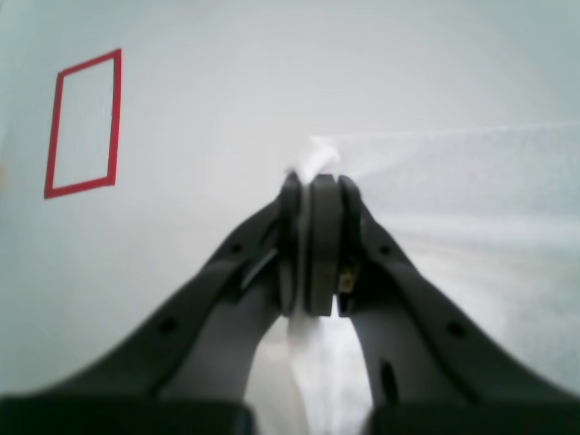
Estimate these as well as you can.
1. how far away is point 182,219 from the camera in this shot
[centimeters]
approximately 29.1 centimeters
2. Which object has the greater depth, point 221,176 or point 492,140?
point 221,176
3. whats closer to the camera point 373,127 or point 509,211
point 509,211
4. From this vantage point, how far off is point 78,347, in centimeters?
approximately 29.5 centimeters
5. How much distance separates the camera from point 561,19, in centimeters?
approximately 21.4 centimeters
